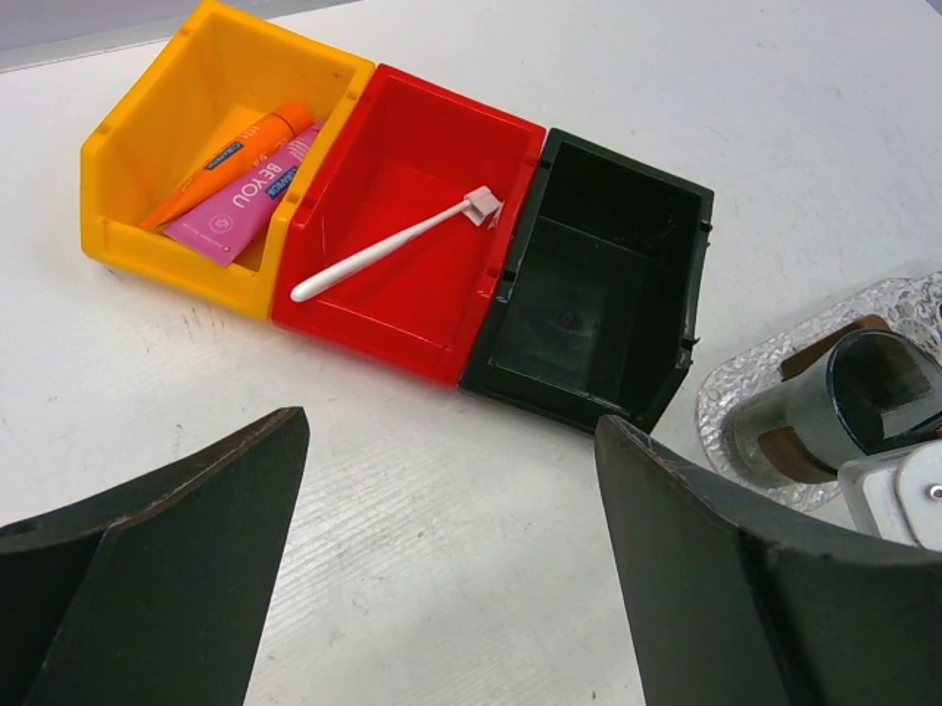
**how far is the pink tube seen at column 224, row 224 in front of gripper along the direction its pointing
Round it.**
21 centimeters

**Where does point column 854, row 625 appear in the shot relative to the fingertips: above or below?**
Below

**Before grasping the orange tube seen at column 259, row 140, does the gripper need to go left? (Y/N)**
Y

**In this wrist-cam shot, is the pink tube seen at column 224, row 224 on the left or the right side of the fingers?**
Left

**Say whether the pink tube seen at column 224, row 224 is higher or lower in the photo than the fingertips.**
Higher

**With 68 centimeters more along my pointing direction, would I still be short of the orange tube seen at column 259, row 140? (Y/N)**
N

